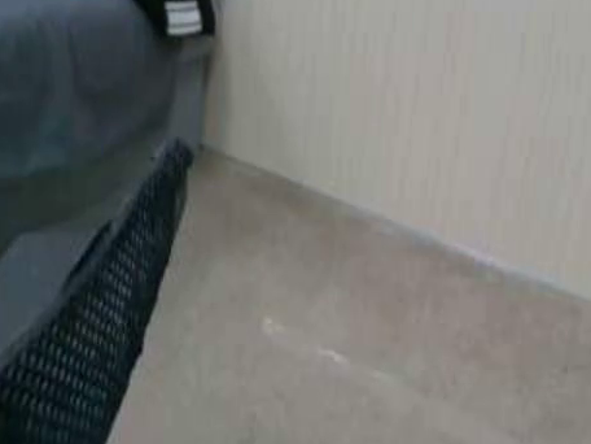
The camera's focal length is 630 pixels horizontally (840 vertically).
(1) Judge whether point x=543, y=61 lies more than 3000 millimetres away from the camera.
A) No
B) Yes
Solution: A) No
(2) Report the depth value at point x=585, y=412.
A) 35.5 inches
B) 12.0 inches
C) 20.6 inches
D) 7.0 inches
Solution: A) 35.5 inches
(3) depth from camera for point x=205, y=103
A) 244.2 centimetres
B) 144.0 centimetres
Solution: B) 144.0 centimetres
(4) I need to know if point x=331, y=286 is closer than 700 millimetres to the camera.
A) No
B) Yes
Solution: A) No
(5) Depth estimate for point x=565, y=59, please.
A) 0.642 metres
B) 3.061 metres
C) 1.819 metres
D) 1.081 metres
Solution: D) 1.081 metres
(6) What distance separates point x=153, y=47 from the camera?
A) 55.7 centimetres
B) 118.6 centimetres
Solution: B) 118.6 centimetres
